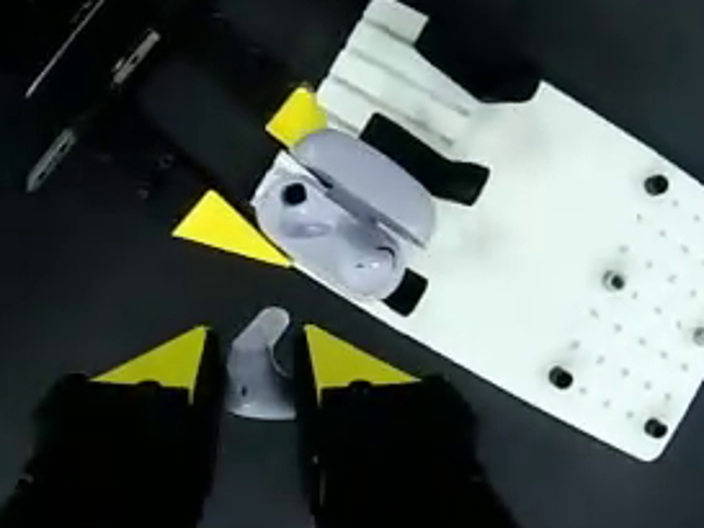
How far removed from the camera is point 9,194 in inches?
11.83

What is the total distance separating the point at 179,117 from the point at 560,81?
228 mm

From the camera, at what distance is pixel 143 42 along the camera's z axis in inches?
6.81

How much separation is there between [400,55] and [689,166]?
19.6cm

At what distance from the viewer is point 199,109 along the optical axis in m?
0.298

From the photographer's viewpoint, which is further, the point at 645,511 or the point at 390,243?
the point at 645,511

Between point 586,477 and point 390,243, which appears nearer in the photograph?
point 390,243

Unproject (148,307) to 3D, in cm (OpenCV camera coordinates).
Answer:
(-11.6, 2.9, 30.2)

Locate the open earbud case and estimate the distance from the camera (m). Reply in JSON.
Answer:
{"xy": [346, 209], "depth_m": 0.161}

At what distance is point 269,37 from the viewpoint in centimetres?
29.6

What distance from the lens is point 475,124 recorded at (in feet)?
0.940

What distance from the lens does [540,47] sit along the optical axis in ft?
0.960

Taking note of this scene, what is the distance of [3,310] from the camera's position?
304 mm

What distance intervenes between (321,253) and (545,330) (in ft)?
0.581

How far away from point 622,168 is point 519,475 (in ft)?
0.608

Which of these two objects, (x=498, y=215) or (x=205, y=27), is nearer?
(x=205, y=27)

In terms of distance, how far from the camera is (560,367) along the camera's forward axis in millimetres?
289

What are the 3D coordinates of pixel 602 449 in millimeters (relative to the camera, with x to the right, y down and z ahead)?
(153, 120, 297)
